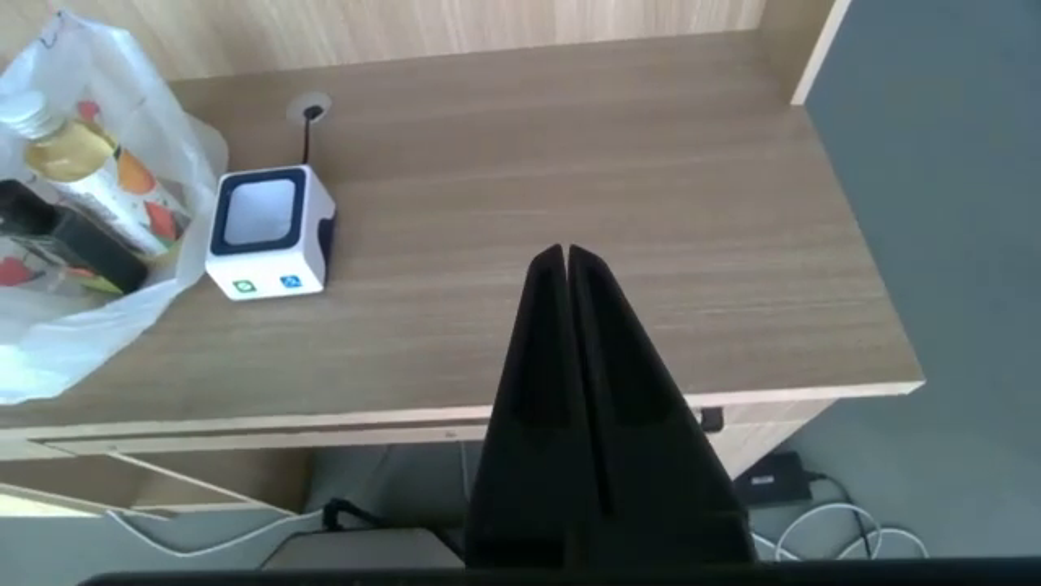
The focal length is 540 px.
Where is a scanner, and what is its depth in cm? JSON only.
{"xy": [265, 233], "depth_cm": 48.7}
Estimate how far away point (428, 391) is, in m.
0.45
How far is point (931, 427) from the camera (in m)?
1.11
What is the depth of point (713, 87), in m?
0.62
